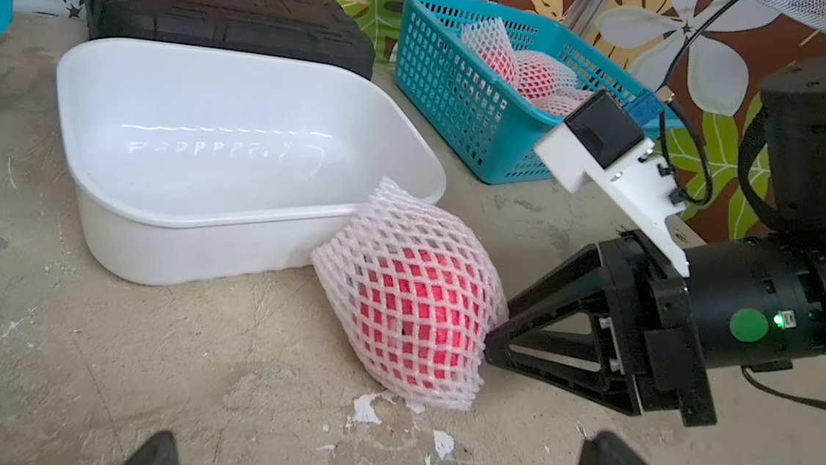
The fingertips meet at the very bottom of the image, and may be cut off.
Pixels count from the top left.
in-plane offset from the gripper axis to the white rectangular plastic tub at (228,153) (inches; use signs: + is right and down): (-4.8, 2.6)
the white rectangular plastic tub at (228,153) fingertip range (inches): 12.7
